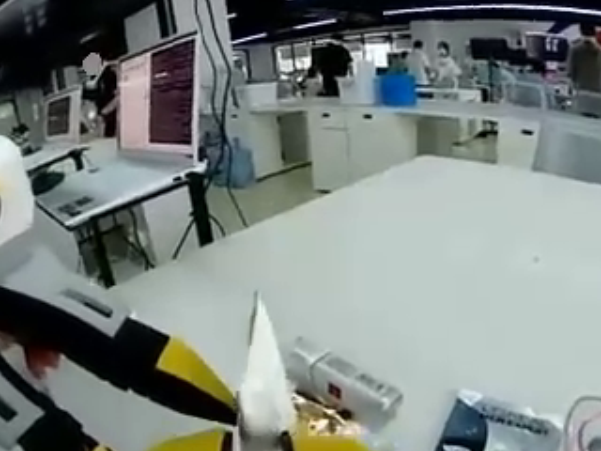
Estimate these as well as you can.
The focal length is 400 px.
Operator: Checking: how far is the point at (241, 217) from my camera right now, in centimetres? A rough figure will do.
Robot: 298 cm, roughly.
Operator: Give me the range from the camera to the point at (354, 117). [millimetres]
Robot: Depth: 2863 mm.
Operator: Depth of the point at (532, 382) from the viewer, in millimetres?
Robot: 304 mm.
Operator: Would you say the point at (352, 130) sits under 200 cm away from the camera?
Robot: No
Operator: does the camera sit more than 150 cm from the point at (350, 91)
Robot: Yes
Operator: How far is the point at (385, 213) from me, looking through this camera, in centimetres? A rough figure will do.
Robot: 74 cm.
